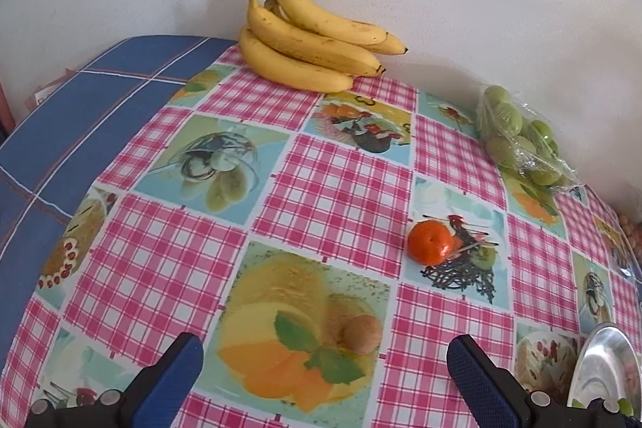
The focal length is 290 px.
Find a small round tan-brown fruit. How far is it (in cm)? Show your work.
Location: (362, 333)
Edges: (341, 327), (381, 340)
Apparent span = √((381 - 341)² + (340 - 327)²) = 42 px
True span ≈ 2.7 cm
Depth = focal length · true span / apparent span = 290 · 2.7 / 42 = 18.6 cm
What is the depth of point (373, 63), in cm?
29.1
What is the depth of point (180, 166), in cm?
24.6
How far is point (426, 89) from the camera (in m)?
0.391
